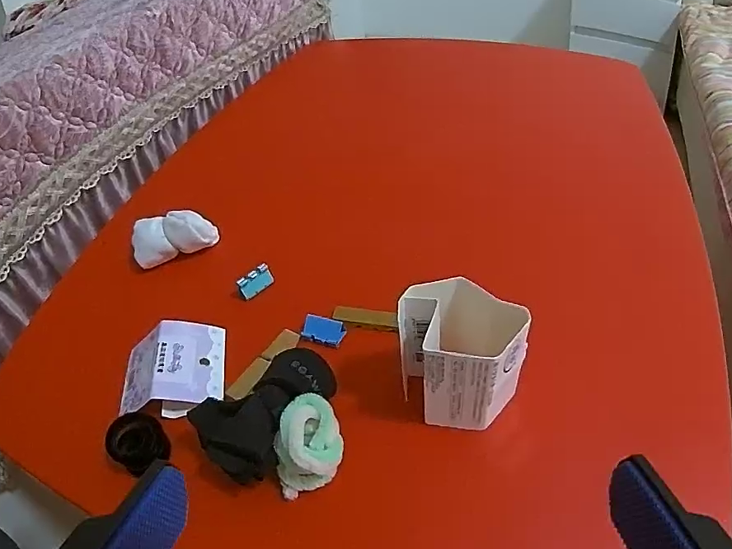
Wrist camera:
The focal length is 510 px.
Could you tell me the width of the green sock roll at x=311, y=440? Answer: 0.034 m
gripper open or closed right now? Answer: The gripper is open, with its two fingers well apart.
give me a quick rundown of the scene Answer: A red surface holds a few small items: a white bundle, blue clip-like pieces, a lilac printed card, a dark fuzzy ring, a black fabric bundle and a pale green and cream fabric roll. Some flat brown pieces and an open-topped white carton with printed text are there too. There's a pink quilted cover with lacy trim on the left and a patterned cover at the right edge.
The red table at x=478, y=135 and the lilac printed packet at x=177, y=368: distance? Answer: 0.355 m
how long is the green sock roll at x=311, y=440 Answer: 0.050 m
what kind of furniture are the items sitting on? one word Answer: Table
